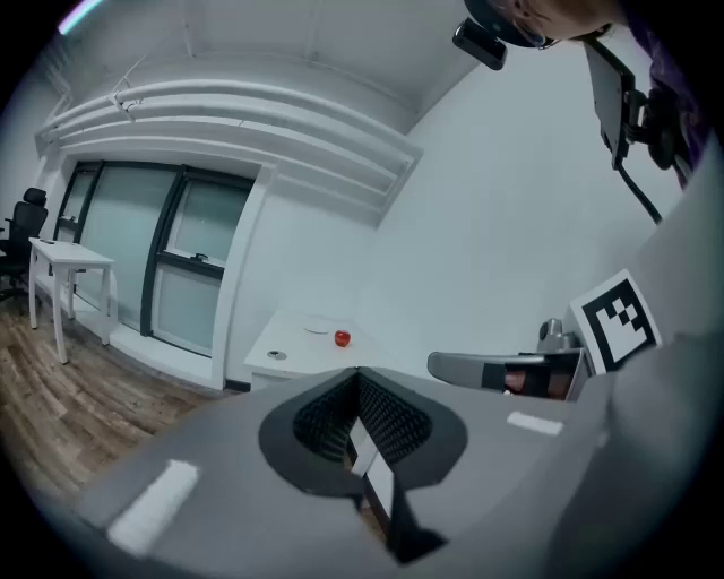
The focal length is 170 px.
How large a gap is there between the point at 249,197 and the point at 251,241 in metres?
0.334

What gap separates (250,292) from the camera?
1.124 meters

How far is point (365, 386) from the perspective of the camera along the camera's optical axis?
9.6 centimetres

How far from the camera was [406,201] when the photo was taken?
3.495 ft

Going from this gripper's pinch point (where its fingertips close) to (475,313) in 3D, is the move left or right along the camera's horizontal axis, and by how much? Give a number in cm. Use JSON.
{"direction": "right", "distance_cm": 36.3}

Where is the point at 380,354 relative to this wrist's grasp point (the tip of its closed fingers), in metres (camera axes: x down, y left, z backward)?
(0.278, -0.093, -0.701)

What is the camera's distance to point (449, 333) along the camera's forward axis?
56.0cm

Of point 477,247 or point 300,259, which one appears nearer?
point 477,247

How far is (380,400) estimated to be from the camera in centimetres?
8.3

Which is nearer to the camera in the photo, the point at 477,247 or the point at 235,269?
the point at 477,247

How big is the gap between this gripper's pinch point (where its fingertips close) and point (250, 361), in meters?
0.481

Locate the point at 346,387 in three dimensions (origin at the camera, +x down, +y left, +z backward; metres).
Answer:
(0.060, 0.008, -0.094)

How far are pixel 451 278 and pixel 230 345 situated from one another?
1.494 meters

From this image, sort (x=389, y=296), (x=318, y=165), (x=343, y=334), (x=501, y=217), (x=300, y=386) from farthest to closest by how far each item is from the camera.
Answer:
(x=318, y=165) → (x=389, y=296) → (x=343, y=334) → (x=501, y=217) → (x=300, y=386)

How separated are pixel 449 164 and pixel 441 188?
5.94 inches

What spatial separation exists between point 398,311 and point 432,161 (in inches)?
37.23

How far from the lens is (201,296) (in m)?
1.224

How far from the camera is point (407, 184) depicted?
43.34 inches

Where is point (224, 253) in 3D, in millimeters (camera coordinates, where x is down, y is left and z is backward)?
(-306, 1219, -1284)

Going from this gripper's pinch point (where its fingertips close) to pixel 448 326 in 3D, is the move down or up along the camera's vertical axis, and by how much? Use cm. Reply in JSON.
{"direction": "down", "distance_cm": 8.7}

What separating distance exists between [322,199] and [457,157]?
0.995 meters

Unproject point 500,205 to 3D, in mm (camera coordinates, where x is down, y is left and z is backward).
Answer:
(-281, -476, -450)

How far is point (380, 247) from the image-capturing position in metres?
1.275

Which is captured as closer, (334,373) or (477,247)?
(334,373)

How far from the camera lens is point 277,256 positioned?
118.0 cm

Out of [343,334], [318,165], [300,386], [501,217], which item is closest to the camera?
[300,386]

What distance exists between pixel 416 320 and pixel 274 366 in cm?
59.1
